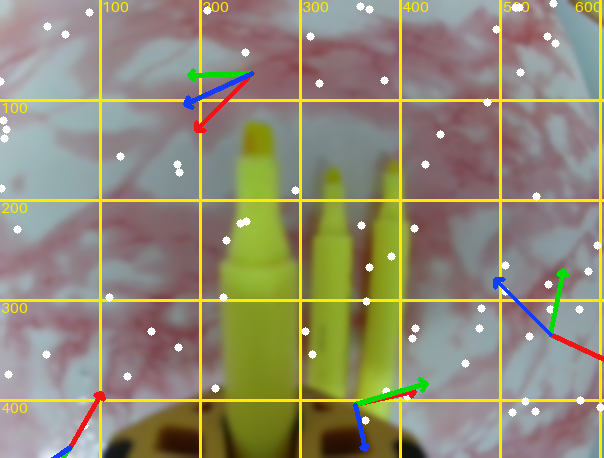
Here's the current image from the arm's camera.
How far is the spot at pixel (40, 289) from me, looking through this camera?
11.6 cm
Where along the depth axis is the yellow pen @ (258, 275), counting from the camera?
6.6 cm
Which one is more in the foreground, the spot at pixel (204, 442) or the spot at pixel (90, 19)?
the spot at pixel (204, 442)
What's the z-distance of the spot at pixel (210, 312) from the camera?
13.1 cm
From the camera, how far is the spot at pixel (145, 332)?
12.5 cm
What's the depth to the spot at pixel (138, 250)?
12.7 cm
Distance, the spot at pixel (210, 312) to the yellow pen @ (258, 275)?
7.4 cm
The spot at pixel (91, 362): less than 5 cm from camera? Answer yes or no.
no
